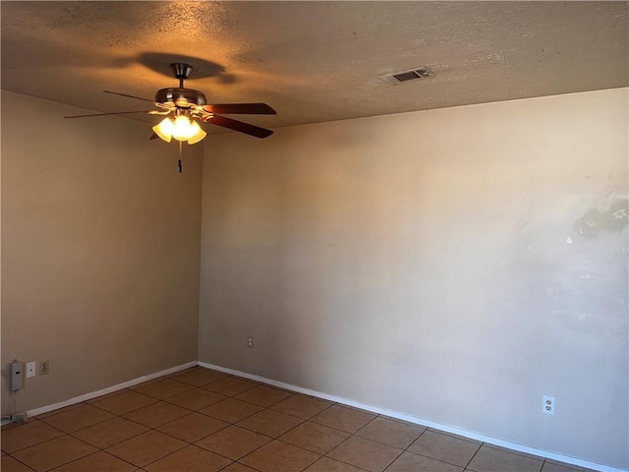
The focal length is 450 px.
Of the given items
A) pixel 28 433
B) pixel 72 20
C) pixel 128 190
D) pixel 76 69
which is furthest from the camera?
pixel 128 190

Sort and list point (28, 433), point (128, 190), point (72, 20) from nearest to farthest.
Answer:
point (72, 20) → point (28, 433) → point (128, 190)

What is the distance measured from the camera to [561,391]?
118 inches

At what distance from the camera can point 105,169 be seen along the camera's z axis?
153 inches

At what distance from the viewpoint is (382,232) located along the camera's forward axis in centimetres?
370

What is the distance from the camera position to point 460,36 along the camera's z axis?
212 centimetres

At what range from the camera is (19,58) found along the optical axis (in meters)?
2.55

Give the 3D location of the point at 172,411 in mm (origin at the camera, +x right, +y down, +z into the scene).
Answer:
(-1168, 1443, 3664)

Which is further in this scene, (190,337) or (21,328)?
(190,337)

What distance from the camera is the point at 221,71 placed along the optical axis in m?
2.66

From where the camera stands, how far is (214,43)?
2246 millimetres

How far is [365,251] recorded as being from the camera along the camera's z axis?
12.4ft

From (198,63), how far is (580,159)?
249 centimetres

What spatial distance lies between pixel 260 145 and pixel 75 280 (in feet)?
6.73

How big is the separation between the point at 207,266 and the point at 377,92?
2684 millimetres

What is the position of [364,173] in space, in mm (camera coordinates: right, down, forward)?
(422, -531, 3787)

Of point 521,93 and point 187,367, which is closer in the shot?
point 521,93

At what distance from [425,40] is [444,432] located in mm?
2773

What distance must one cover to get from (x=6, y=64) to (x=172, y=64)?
104cm

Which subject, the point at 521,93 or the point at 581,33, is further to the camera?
the point at 521,93

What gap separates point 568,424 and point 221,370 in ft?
10.4

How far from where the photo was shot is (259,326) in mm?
4398

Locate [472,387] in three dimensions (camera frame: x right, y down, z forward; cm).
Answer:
(118, 113, 332)
